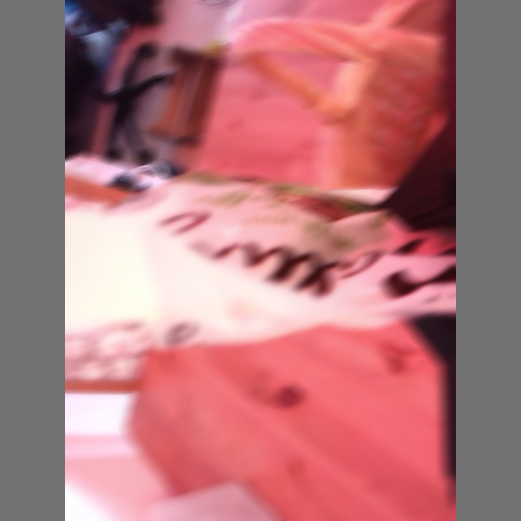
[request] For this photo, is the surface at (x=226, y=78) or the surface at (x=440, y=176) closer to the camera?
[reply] surface at (x=440, y=176)
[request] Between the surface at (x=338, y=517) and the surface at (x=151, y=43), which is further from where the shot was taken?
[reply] surface at (x=151, y=43)
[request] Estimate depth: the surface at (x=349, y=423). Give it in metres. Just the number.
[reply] 0.432
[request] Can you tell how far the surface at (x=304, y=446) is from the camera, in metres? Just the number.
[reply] 0.467
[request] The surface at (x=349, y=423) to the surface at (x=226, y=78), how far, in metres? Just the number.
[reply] 0.516
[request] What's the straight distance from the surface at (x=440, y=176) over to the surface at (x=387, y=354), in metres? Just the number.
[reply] 0.362
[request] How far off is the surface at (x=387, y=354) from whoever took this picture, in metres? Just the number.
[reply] 0.412
